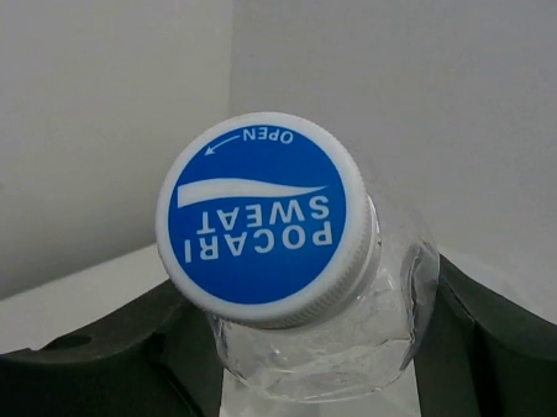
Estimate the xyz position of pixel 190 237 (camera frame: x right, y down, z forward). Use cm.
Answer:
(-1.2, 0.4, 7.0)

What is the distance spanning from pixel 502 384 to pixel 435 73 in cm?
56.8

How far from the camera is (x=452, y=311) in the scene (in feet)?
0.29

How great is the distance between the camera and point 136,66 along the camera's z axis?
850 mm

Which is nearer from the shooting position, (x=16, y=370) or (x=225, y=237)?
(x=16, y=370)

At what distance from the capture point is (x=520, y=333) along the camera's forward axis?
0.07 meters

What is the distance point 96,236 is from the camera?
980 mm

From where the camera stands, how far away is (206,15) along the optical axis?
2.874 ft

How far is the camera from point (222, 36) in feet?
3.01

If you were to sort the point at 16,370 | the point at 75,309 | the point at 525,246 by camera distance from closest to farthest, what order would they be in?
the point at 16,370 < the point at 525,246 < the point at 75,309

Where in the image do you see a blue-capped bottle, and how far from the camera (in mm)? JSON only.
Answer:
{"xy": [297, 274], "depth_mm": 65}

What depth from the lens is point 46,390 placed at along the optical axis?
5.0cm

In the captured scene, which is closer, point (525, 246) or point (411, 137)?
point (525, 246)

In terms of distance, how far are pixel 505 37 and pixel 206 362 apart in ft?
1.67

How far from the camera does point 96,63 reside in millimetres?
811

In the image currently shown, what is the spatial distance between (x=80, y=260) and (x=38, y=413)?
3.283 feet

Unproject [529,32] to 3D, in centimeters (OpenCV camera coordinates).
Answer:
(26.0, -18.3, 46.9)
